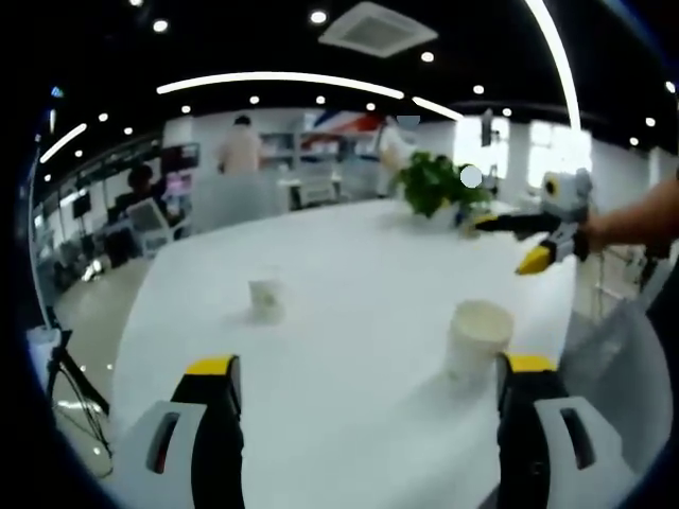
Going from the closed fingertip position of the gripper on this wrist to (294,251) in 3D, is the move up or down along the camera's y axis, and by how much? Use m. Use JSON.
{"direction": "up", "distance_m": 0.078}

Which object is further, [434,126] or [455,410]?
[434,126]

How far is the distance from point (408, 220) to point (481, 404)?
0.86 meters

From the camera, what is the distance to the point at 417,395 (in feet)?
0.80

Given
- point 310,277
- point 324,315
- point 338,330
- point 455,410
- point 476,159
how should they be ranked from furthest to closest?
1. point 476,159
2. point 310,277
3. point 324,315
4. point 338,330
5. point 455,410

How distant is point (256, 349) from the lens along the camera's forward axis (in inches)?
12.06

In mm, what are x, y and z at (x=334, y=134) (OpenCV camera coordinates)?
(-708, -3240, 5107)

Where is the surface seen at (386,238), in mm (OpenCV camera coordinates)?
(83, -78, 765)

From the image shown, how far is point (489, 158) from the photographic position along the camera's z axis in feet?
15.56

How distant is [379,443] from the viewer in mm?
183

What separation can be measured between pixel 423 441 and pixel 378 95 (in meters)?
7.12

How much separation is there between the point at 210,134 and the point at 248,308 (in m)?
5.12

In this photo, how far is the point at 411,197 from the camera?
840 millimetres

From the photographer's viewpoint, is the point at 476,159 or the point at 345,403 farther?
the point at 476,159

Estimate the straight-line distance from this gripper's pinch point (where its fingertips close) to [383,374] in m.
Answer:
0.18

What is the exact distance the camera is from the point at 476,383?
24.6 cm

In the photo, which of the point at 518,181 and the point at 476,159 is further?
the point at 476,159

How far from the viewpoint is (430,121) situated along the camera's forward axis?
577.2 centimetres

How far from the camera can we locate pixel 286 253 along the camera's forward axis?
2.112 feet

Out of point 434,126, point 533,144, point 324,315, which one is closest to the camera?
point 324,315

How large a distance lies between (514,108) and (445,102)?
69.71 inches

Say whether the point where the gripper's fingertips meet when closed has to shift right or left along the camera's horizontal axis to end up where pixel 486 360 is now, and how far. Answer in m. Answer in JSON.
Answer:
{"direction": "right", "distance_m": 0.133}

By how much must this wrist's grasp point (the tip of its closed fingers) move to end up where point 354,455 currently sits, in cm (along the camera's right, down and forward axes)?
(-0.5, 15.1, 4.6)

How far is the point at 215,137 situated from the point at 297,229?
15.342 feet

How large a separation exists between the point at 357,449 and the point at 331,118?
6167 mm

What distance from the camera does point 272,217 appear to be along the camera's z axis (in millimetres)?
1077

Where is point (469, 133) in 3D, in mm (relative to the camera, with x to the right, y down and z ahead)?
(2917, -3489, 4955)
